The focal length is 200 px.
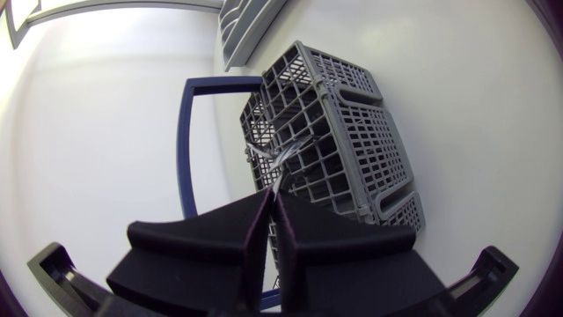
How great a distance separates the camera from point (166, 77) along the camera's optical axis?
77.5 centimetres

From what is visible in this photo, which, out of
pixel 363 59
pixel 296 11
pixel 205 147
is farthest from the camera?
pixel 205 147

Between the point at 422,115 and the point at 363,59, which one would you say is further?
the point at 363,59

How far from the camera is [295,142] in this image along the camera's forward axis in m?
0.167

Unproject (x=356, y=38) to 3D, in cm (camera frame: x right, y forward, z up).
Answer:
(11.6, 23.2, 14.6)

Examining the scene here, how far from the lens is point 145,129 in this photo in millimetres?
656

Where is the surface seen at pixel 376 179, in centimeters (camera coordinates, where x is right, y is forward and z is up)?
(8.2, 14.3, -2.8)

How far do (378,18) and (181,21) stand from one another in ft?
3.811

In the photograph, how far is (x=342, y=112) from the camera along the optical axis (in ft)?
0.502

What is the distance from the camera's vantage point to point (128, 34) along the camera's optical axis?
0.739m

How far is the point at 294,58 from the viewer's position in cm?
16.8

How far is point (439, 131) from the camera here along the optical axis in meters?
0.154

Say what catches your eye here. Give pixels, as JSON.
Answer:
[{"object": "grey mesh basket", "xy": [352, 132]}, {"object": "thin silver utensil", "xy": [279, 161]}]

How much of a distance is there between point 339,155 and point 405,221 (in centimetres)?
9.8

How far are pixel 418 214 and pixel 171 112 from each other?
834mm

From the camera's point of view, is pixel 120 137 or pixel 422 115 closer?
pixel 422 115

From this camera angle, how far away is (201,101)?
81.8 cm

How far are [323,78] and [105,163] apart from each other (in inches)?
29.95
